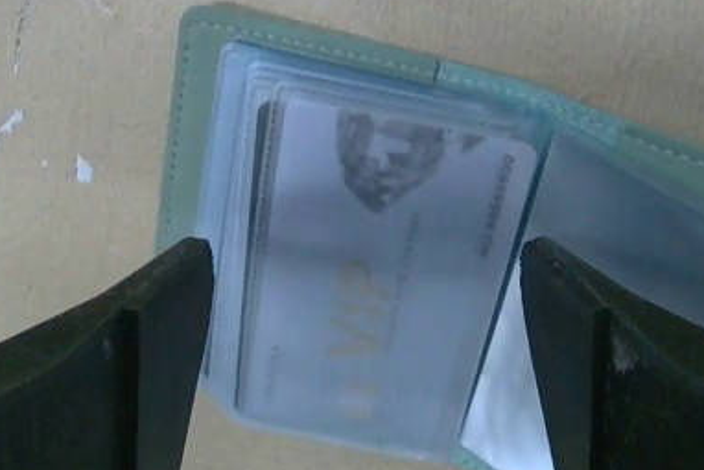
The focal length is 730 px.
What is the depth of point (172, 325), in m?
0.12
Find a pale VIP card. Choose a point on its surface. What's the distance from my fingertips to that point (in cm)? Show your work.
Where the fingertips would meet: pixel (366, 254), depth ≈ 15.0 cm
Pale VIP card: pixel (389, 212), depth ≈ 16.0 cm
Forward = object depth − fingertip depth = 16.0 − 15.0 = 1.0 cm
Right of the fingertips ≈ 0.5 cm
Down from the fingertips ≈ -0.8 cm
Distance = √(forward² + right² + down²) = √(1.0² + 0.5² + (-0.8)²) = 1.4 cm
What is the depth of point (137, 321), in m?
0.10
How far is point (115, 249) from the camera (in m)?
0.19
